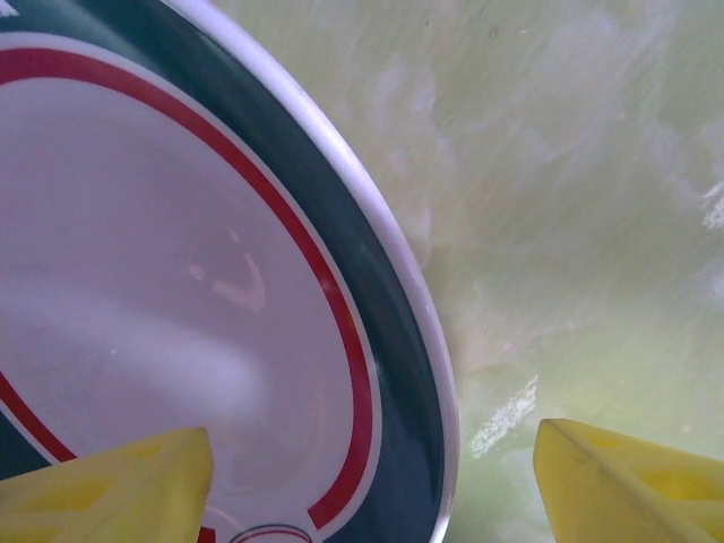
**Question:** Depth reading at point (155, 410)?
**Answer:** 0.150 m.

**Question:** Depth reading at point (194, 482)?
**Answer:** 0.086 m.

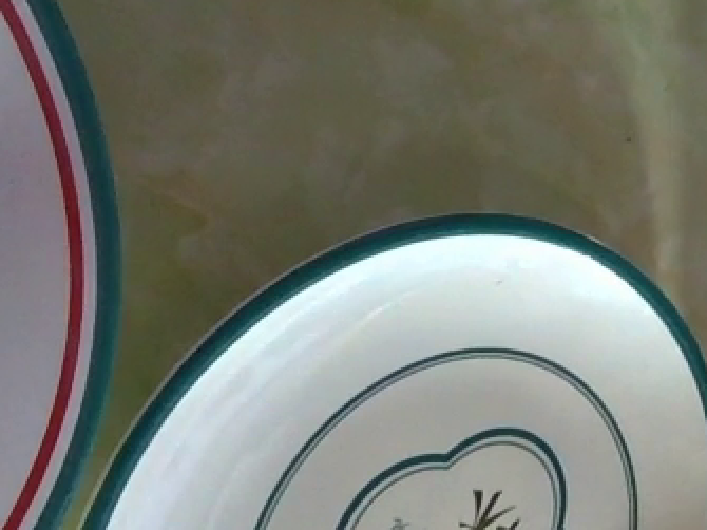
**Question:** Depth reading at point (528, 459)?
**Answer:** 0.213 m.

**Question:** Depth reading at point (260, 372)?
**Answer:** 0.170 m.

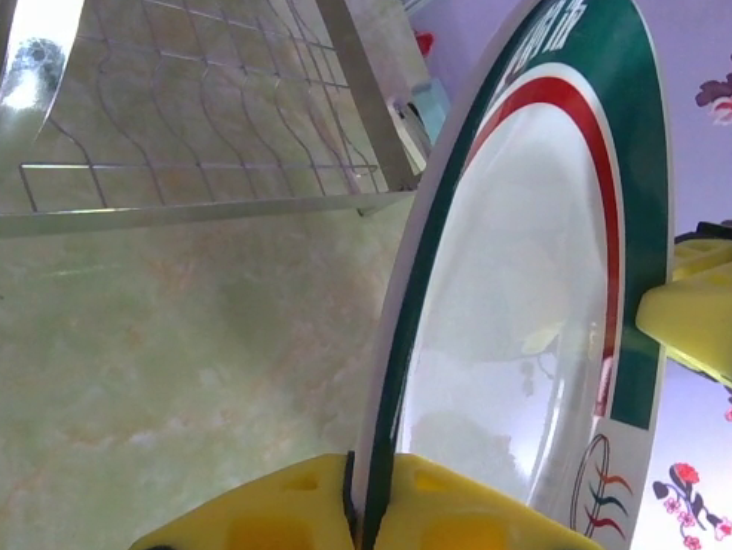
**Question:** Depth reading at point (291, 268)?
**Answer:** 0.468 m.

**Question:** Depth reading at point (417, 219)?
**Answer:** 0.077 m.

